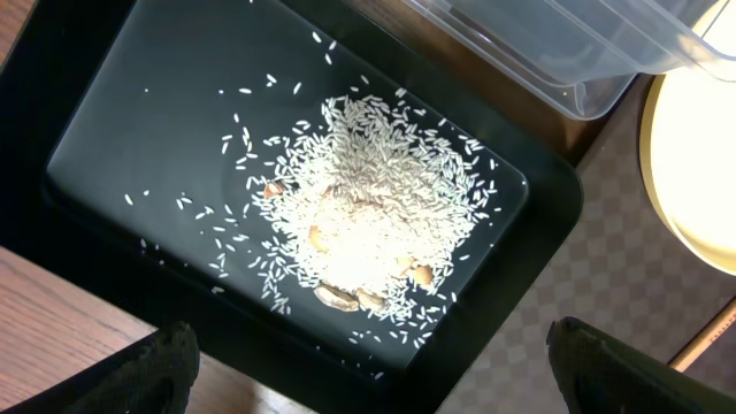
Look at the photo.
The left/right displacement of the black tray located at (177, 59) relative to the tool tip is 0.11 m left.
Projected onto the approach axis, the distance from the fingertips to the black tray located at (177, 59) comes to 0.15 m.
Seen from the wrist camera, the black tray located at (177, 59) sits off the gripper axis vertically, at 0.06 m up.
